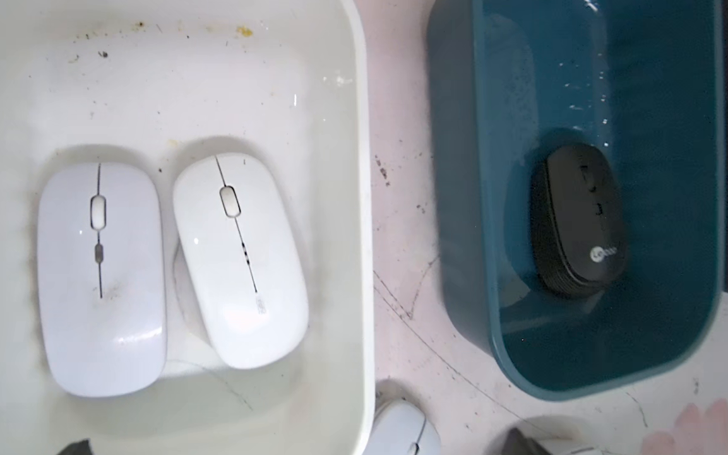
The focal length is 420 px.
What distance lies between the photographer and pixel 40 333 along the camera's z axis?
0.614 feet

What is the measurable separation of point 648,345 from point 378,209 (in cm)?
18.1

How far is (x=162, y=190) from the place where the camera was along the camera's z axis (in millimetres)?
215

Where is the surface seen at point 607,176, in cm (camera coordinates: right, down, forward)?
(15.4, -3.1, 30.5)

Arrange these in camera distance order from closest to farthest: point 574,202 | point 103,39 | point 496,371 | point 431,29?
point 103,39, point 431,29, point 574,202, point 496,371

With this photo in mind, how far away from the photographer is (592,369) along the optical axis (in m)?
0.269

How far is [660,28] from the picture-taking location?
29.2 centimetres

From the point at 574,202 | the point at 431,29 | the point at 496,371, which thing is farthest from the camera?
the point at 496,371

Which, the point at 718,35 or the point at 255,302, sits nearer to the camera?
the point at 255,302

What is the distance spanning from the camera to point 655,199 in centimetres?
30.8

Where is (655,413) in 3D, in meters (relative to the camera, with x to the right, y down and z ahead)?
(0.226, 0.138, 0.377)

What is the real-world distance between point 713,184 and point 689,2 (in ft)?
0.327

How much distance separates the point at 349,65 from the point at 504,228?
0.542 feet

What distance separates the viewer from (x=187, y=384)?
0.227m

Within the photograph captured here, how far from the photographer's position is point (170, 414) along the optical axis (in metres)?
0.224

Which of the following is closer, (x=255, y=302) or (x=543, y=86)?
(x=255, y=302)

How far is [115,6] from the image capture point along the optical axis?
7.73 inches

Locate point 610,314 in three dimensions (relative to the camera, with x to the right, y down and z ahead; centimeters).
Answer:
(16.4, 5.5, 31.9)

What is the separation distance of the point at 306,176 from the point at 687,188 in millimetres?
232

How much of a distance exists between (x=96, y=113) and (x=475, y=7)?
0.193 meters

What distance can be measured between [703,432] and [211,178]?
443 mm

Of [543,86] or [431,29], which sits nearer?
[431,29]

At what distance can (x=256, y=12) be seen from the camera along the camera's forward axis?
0.734ft
